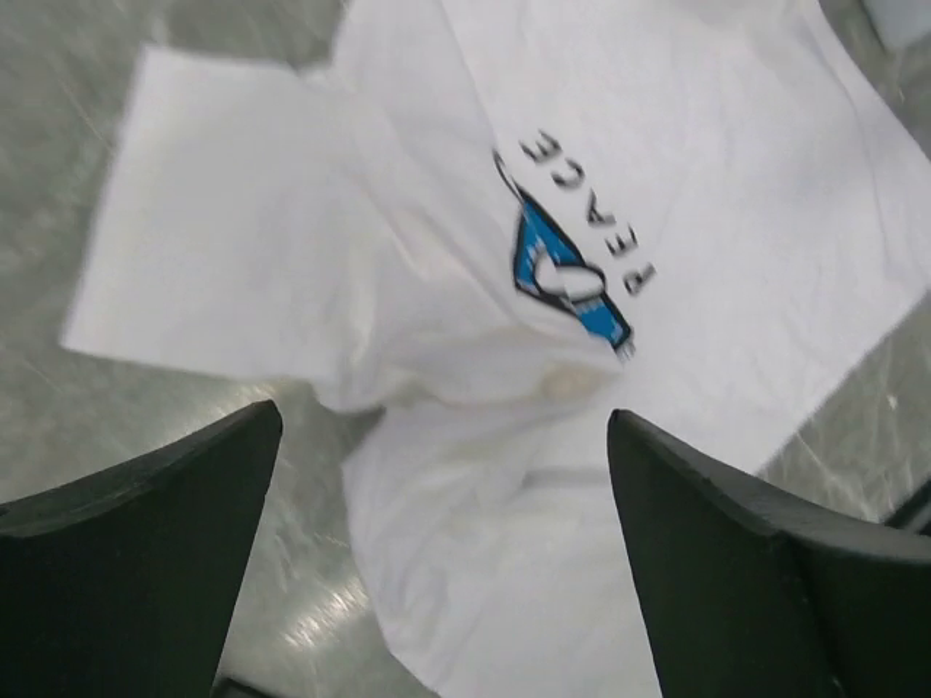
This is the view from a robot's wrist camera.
Estimate depth: the white cloth at column 687, row 236.
Answer: The white cloth at column 687, row 236 sits about 42.9 cm away.
Looking at the image, is the white cloth at column 687, row 236 situated on the gripper's left or right?
Answer: right
